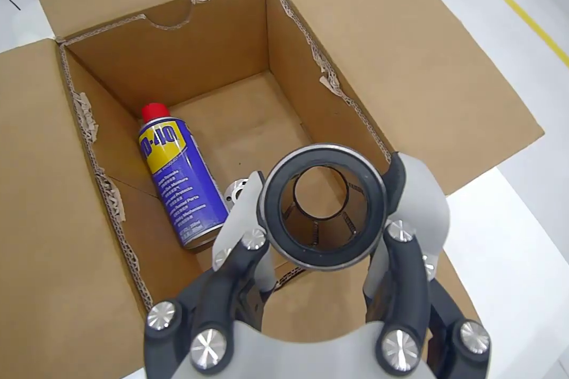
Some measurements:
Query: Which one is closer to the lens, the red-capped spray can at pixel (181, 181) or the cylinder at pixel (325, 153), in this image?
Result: cylinder
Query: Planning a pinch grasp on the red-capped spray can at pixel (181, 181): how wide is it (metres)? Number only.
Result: 0.061
